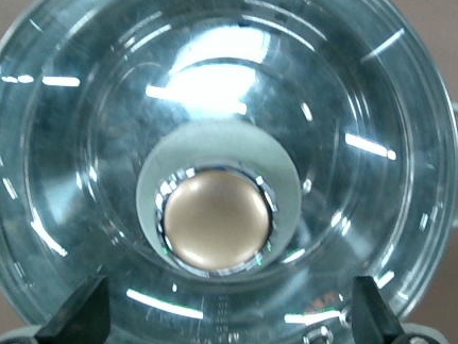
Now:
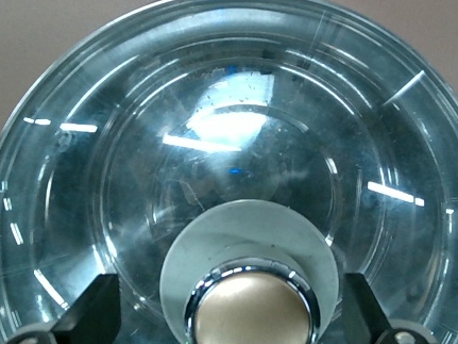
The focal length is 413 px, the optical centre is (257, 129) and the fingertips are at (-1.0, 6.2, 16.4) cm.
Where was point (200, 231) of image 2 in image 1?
[173, 148]
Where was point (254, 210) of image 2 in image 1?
[226, 128]
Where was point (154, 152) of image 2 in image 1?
[136, 103]
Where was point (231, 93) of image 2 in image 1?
[212, 46]
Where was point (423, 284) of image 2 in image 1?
[388, 226]
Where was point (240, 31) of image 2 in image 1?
out of view
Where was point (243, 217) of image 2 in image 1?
[214, 134]
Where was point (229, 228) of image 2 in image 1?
[199, 144]
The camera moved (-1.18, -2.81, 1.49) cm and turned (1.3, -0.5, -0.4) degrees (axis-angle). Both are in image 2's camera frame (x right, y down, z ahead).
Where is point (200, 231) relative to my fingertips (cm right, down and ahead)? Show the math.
Match in image 1: (173, 148)
Lens distortion: small
Corrected for the turn = (173, 148) rotated by (-1.3, 0.5, 0.4) degrees = (176, 157)
Disparity in y = 157 - 231 = -74 px
Pixels from centre = 157 - 129 = 28 px
Depth = (focal length · move down - pixels from centre · move ahead) / disparity = (413 · (-2.81) - 28 · 1.49) / (-74) = (-1160.53 - 41.72) / (-74) = -1202.25 / (-74) = 16.2 cm
Right of the camera = (x - centre x) · depth / focal length = (200 - 257) · 16.2 / 413 = -2.2 cm
Down from the camera = (y - centre y) · depth / focal length = (231 - 129) · 16.2 / 413 = 4.0 cm
Offset = (right, down, depth) - fingertips = (-2.2, 4.0, 16.2) - (-1.0, 6.2, 16.4) = (-1.2, -2.2, -0.2) cm
Would the fingertips close on that exact spot? no
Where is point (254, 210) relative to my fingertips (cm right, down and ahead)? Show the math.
Match in image 1: (226, 128)
Lens distortion: small
Corrected for the turn = (226, 128) rotated by (-1.3, 0.5, 0.4) degrees = (230, 137)
Disparity in y = 137 - 210 = -73 px
Pixels from centre = 137 - 129 = 8 px
Depth = (focal length · move down - pixels from centre · move ahead) / disparity = (413 · (-2.81) - 8 · 1.49) / (-73) = (-1160.53 - 11.92) / (-73) = -1172.45 / (-73) = 16.1 cm
Right of the camera = (x - centre x) · depth / focal length = (254 - 257) · 16.1 / 413 = -0.1 cm
Down from the camera = (y - centre y) · depth / focal length = (210 - 129) · 16.1 / 413 = 3.2 cm
Offset = (right, down, depth) - fingertips = (-0.1, 3.2, 16.1) - (-1.0, 6.2, 16.4) = (0.9, -3.0, -0.3) cm
Would the fingertips close on that exact spot? no
